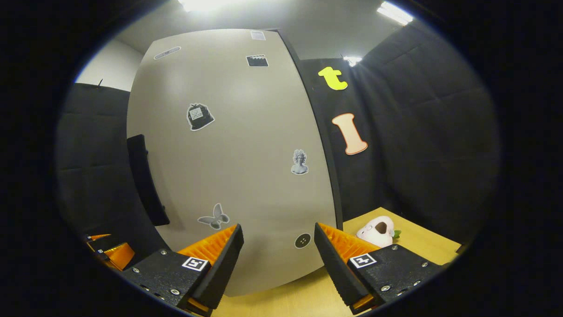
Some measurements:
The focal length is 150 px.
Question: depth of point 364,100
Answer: ~91.3 centimetres.

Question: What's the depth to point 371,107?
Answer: ~88.1 centimetres.

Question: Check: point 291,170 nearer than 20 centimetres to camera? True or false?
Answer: False.

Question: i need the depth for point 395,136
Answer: ~75.6 centimetres.

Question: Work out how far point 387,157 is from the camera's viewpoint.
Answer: ~83.3 centimetres.

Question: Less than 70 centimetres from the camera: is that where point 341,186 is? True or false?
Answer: False.

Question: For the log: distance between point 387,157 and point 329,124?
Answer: ~49.1 centimetres.

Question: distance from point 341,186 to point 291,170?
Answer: ~69.4 centimetres.

